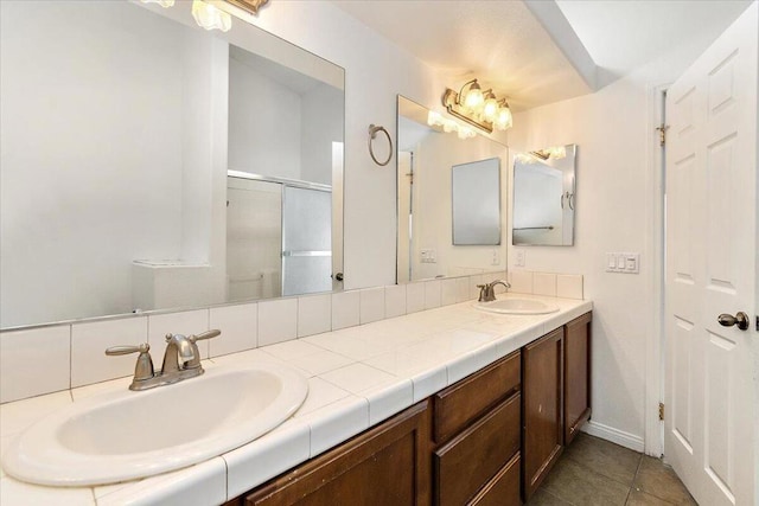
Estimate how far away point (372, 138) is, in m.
1.52
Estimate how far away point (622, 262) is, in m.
1.99
